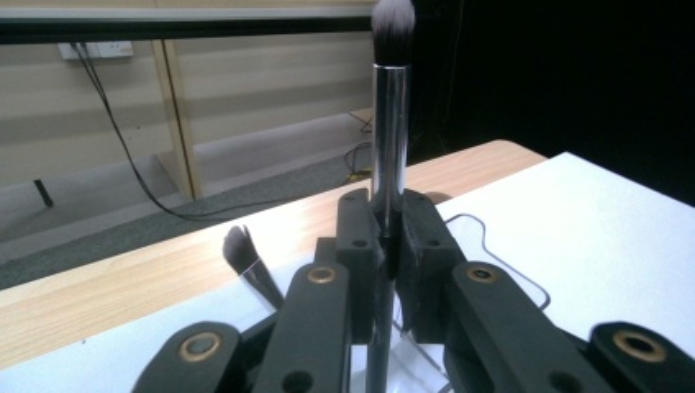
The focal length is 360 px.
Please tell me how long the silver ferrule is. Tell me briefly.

41 millimetres or so.

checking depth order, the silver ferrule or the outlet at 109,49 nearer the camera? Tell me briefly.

Should be the silver ferrule.

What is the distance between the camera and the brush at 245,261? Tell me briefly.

118 millimetres, roughly.

